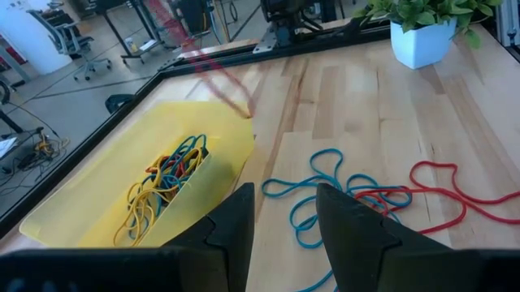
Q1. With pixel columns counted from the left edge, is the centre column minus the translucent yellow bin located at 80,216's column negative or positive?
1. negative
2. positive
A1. 2

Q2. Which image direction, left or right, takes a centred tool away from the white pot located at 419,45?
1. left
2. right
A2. 1

